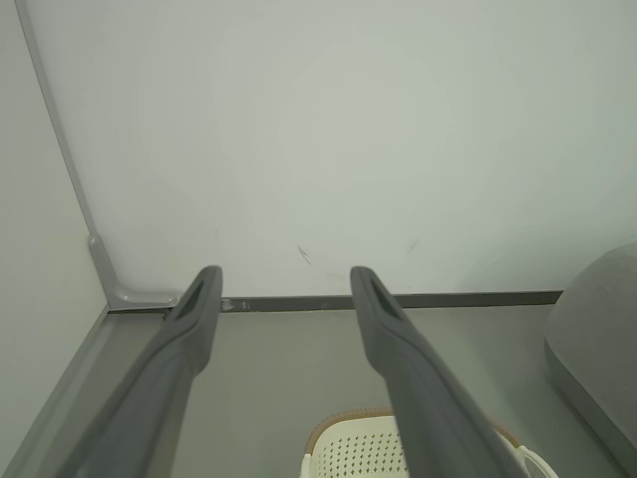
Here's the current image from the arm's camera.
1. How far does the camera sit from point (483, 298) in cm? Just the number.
96.7
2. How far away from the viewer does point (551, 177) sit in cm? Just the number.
80.1
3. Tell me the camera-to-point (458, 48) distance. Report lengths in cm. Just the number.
65.7
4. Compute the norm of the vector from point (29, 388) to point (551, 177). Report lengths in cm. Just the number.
118.6
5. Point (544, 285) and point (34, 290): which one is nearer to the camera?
point (34, 290)
